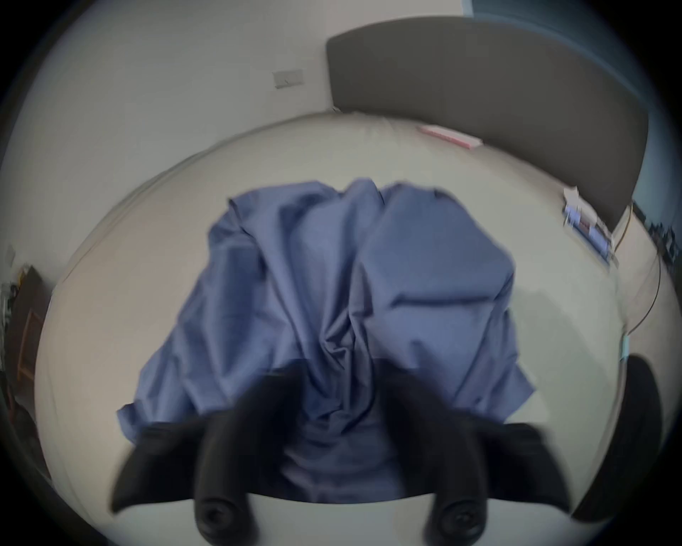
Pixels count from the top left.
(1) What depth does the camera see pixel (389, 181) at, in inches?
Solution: 11.9 in
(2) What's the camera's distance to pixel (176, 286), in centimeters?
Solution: 19.9 cm
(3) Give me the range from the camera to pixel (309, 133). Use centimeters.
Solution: 57.4 cm
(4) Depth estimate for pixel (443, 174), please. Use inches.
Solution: 12.6 in
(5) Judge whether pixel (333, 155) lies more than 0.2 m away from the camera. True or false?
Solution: true
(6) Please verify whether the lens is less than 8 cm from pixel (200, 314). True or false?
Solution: false
